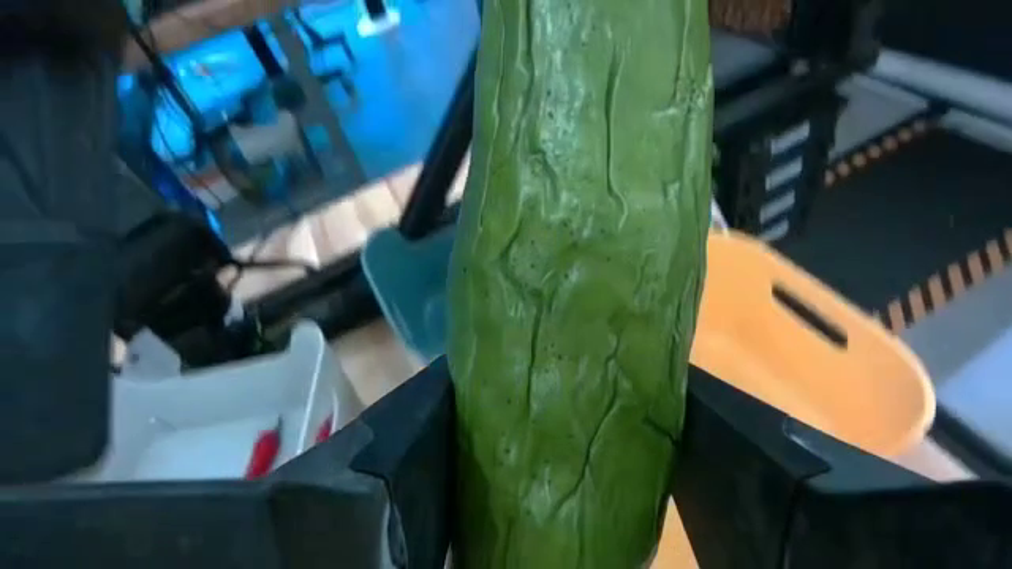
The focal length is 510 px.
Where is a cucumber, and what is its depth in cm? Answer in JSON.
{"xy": [577, 271], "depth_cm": 7.4}
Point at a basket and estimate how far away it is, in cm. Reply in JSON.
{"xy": [807, 356], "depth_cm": 26.9}
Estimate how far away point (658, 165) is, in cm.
7.4
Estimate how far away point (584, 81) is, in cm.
7.3
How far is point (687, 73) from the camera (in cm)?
7.4
